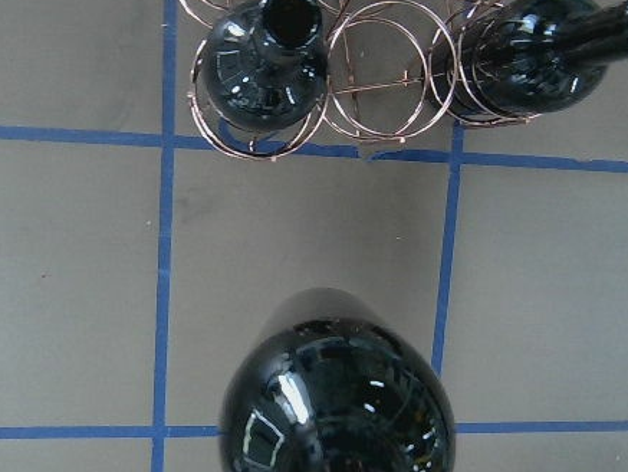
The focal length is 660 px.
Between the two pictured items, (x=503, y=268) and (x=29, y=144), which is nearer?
(x=29, y=144)

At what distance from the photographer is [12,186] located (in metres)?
0.506

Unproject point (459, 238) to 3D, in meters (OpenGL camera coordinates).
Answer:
(0.124, -0.002, -0.571)

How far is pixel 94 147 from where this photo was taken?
51.3 centimetres

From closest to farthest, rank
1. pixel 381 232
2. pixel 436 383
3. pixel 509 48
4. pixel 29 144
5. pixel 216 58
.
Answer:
pixel 436 383 → pixel 216 58 → pixel 509 48 → pixel 29 144 → pixel 381 232

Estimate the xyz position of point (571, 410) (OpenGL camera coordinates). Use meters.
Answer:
(0.237, -0.161, -0.608)

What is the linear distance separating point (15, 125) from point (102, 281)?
0.134 metres

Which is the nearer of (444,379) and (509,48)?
(509,48)

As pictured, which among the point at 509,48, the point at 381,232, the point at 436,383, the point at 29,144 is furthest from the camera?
the point at 381,232

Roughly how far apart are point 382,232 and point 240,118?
21.9 centimetres

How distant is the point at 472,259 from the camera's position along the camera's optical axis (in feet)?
1.887

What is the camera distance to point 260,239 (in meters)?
0.543

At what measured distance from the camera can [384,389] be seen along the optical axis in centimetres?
18.9

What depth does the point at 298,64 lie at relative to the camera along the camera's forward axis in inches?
13.63

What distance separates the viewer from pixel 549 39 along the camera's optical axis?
0.379m

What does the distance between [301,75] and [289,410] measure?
222 mm

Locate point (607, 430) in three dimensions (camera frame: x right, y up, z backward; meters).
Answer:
(0.275, -0.183, -0.618)

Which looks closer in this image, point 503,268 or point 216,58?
point 216,58

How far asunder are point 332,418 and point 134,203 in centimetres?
38.3

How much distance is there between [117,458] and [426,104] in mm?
389

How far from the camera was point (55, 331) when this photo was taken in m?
0.522

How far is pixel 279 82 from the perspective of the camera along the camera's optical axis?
35.6 centimetres

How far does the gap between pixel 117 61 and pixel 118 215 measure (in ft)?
0.383
